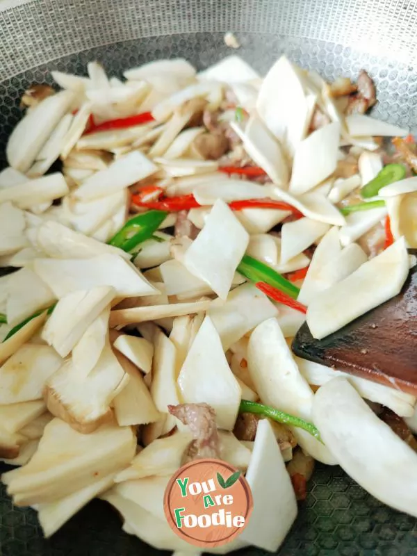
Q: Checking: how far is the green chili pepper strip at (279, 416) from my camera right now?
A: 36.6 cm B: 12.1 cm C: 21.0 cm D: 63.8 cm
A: A: 36.6 cm
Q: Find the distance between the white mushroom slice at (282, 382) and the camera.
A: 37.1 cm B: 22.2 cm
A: A: 37.1 cm
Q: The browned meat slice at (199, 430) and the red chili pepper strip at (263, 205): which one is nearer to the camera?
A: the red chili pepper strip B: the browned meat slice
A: B: the browned meat slice
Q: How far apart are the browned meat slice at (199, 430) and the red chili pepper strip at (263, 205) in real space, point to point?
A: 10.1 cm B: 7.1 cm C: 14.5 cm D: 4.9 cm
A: C: 14.5 cm
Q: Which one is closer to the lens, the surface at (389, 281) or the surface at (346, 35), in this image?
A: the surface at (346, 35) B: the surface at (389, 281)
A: B: the surface at (389, 281)
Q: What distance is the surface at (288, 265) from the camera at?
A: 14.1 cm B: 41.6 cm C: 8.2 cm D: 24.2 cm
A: B: 41.6 cm
